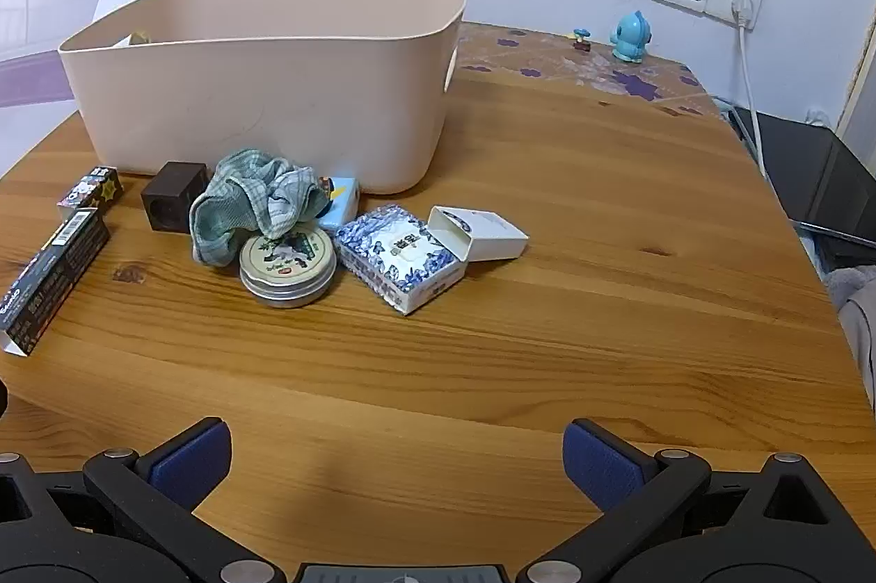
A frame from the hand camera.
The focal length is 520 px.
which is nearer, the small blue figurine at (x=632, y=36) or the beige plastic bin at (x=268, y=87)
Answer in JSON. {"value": "beige plastic bin"}
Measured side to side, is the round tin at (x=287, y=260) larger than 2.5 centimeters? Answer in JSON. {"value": true}
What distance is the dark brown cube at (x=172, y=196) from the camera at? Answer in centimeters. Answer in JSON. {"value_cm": 30.6}
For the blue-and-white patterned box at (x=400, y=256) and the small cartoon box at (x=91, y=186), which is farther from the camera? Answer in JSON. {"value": "small cartoon box"}
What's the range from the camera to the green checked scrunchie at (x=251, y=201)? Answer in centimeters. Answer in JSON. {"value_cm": 27.6}
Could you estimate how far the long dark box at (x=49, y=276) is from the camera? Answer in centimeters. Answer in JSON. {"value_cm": 26.7}
